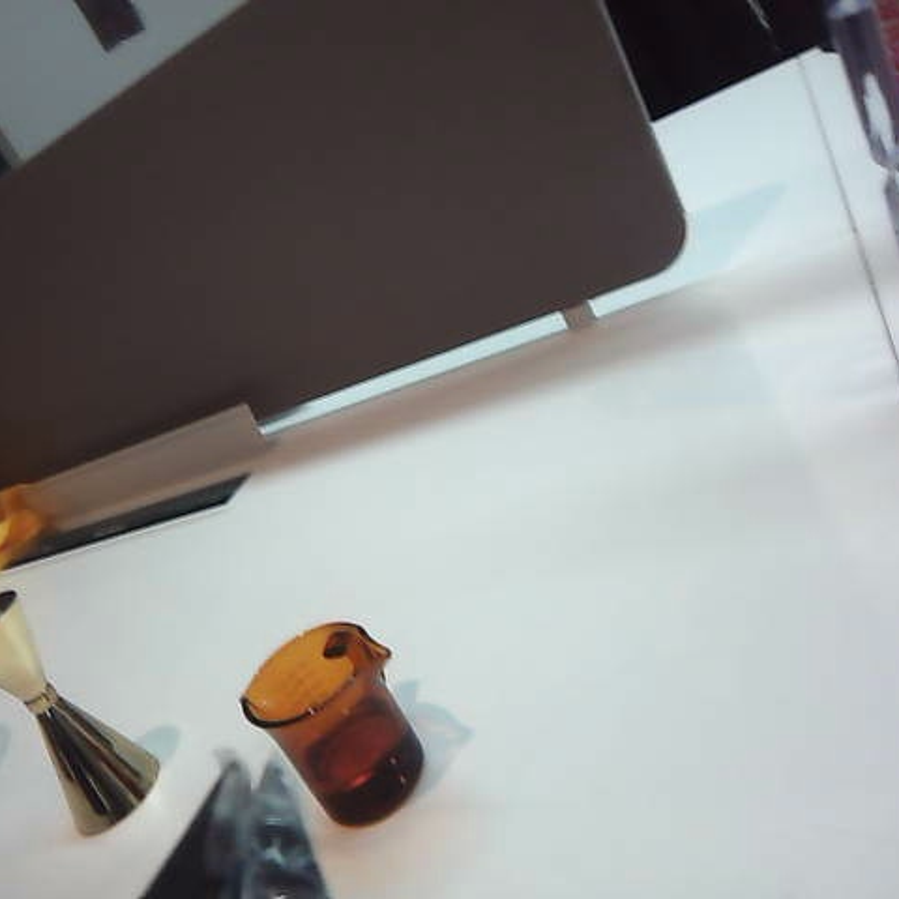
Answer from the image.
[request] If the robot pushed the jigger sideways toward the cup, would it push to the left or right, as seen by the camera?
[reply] right
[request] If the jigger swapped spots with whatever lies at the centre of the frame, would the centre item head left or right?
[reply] left
